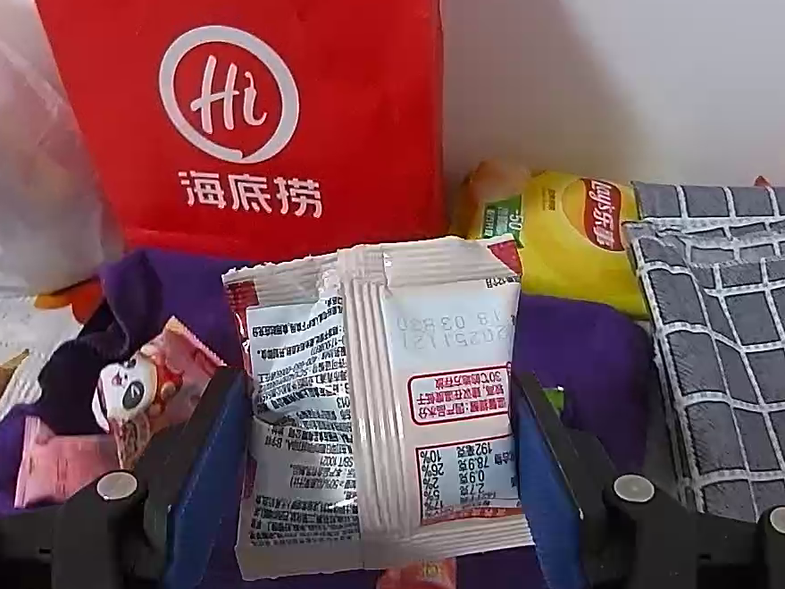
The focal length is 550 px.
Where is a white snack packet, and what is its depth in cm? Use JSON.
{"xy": [376, 351], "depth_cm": 10.8}
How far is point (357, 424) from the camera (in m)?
0.104
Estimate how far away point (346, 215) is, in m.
0.317
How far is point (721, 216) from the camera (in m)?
0.324
